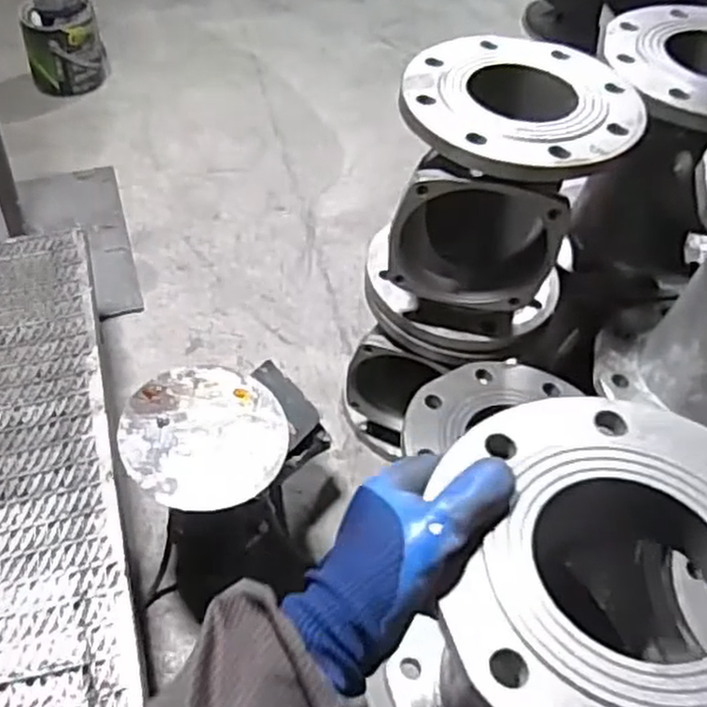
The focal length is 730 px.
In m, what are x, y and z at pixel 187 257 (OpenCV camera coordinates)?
(-0.286, -0.164, 1.209)

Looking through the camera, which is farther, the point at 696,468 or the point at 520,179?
the point at 520,179

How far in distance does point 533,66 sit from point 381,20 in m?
1.155

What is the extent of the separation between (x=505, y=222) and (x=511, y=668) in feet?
1.935

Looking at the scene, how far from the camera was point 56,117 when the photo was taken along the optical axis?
143.3 centimetres

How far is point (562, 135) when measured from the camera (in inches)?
26.41

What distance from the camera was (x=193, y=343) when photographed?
43.45 inches

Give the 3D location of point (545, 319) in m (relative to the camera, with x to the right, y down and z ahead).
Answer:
(0.206, -0.040, 0.865)

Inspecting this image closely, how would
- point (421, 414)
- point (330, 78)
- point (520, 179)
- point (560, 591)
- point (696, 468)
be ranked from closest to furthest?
point (696, 468) → point (560, 591) → point (520, 179) → point (421, 414) → point (330, 78)

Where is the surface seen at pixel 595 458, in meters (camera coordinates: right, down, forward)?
(0.136, 0.060, 0.455)

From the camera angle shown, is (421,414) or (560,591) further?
(421,414)

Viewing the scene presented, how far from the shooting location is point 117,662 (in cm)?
61.3

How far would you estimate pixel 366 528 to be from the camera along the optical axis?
399mm

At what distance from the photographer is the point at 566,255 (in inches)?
36.96

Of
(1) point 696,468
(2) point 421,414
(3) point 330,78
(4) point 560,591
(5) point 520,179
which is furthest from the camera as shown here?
(3) point 330,78

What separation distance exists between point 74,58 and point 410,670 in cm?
133.4

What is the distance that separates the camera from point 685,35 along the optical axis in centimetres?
81.0

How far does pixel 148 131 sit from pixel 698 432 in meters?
1.237

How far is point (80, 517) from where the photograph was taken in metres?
0.689

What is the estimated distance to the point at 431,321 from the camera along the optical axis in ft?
2.756

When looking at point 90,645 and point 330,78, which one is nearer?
point 90,645

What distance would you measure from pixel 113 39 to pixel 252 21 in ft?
1.112

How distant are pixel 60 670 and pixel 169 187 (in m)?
0.927
